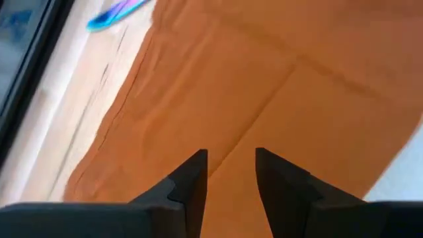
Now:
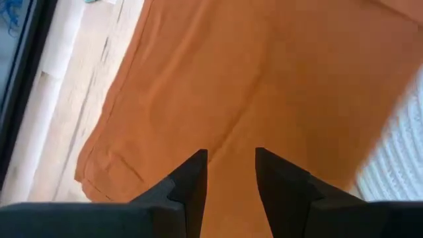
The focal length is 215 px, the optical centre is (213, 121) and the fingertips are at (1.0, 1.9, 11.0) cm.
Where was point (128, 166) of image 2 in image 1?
[117, 191]
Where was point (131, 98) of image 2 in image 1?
[126, 123]
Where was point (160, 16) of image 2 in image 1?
[158, 51]
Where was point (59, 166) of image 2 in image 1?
[47, 187]
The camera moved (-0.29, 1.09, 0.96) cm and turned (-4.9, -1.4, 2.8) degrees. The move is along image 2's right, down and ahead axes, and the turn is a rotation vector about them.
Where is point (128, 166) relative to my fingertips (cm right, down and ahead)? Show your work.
Same point in image 1: (117, 191)
Lens distortion: small
Without the rotation = (117, 191) rotated by (4.9, 1.4, -2.8) degrees = (128, 175)
Parallax in y = 175 - 166 = 9 px, too small to triangulate
Depth ≈ 21.7 cm
Right of the camera ≈ -8.6 cm
Down from the camera ≈ 4.7 cm
From the fingertips = (right, down, depth) - fingertips = (-8.6, 4.7, 21.7) - (1.0, 1.9, 11.0) = (-9.6, 2.8, 10.7) cm
Between the fingers? no
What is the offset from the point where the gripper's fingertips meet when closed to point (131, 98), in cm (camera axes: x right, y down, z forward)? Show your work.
Same point in image 1: (126, 123)
Lens distortion: small
Without the rotation = (126, 123) rotated by (4.9, 1.4, -2.8) degrees = (132, 109)
Parallax in y = 109 - 98 = 11 px
Pixels from centre = 109 - 121 = -12 px
Depth = (focal length · move down - pixels from centre · move ahead) / parallax = (215 · 1.09 - (-12) · 0.96) / 11 = (234.35 - (-11.52)) / 11 = 245.87 / 11 = 22.4 cm
Right of the camera = (x - centre x) · depth / focal length = (131 - 213) · 22.4 / 215 = -8.5 cm
Down from the camera = (y - centre y) · depth / focal length = (98 - 121) · 22.4 / 215 = -2.4 cm
From the fingertips = (right, down, depth) - fingertips = (-8.5, -2.4, 22.4) - (1.0, 1.9, 11.0) = (-9.5, -4.3, 11.4) cm
Between the fingers? no
